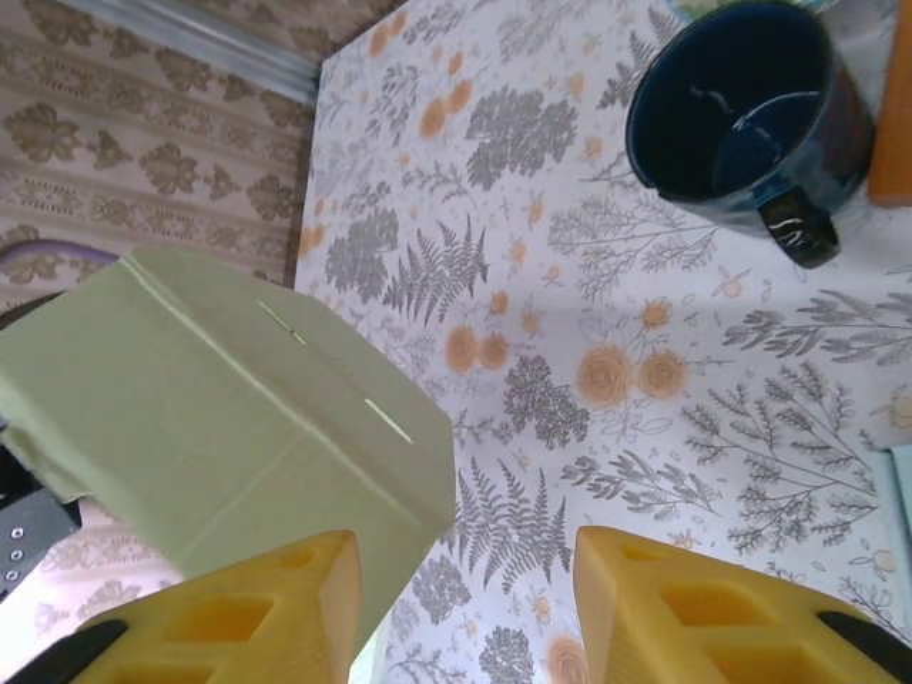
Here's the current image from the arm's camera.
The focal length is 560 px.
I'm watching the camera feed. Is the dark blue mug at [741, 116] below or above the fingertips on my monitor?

above

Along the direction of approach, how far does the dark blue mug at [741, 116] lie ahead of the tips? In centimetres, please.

25.6 centimetres

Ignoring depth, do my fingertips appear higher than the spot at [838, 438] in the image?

no

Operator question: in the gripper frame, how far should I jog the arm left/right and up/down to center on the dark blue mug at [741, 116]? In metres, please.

0.156 metres to the right, then 0.056 metres up

